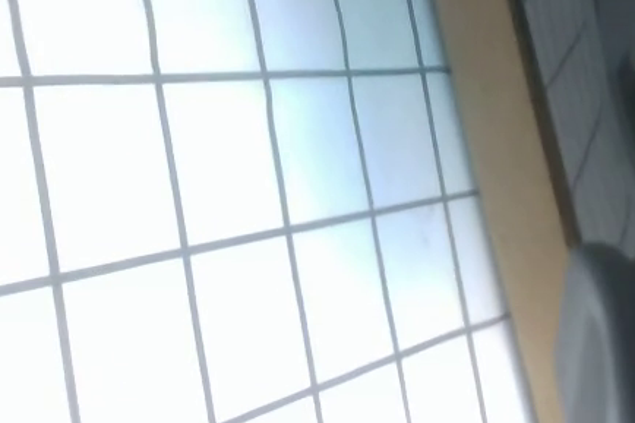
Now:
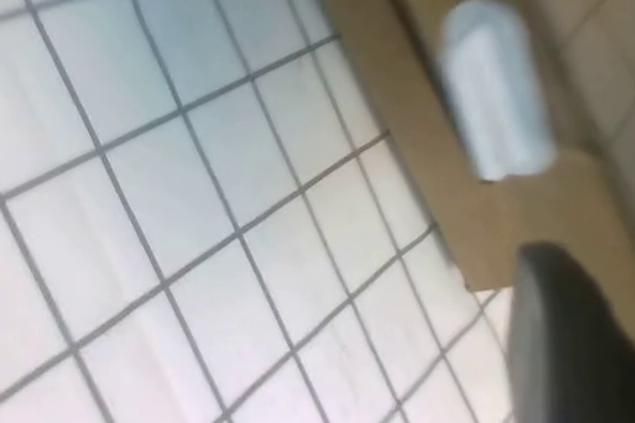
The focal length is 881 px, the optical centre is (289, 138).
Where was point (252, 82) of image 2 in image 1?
[372, 219]
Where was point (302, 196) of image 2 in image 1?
[396, 362]
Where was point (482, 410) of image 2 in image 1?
out of view
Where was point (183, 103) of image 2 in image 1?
[293, 223]
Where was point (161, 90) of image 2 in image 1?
[274, 202]
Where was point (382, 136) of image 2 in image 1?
[500, 319]
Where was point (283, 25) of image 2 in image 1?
[420, 166]
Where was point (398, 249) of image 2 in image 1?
out of view
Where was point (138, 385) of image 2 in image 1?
out of view
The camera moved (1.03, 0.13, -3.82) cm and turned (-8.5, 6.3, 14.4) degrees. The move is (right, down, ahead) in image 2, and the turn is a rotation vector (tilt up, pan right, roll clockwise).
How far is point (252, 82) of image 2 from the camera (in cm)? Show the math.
Match in image 1: (372, 219)
Lens distortion: small
Corrected for the turn = (372, 219) rotated by (8.5, -6.3, -14.4) degrees = (277, 78)
Disparity in x = 277 − 252 = 25 px
Pixels from centre = 277 − 289 = -12 px
Depth = (focal length × move right − pixels from centre × move ahead) ÷ disparity = (881 × 1.03 − (-12) × (-3.82)) ÷ 25 = (907.43 − 45.84) ÷ 25 = 861.59 ÷ 25 = 34.5 cm
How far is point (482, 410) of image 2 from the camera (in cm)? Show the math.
Match in image 1: out of view, so can't triangulate
Depth ≈ 39.5 cm
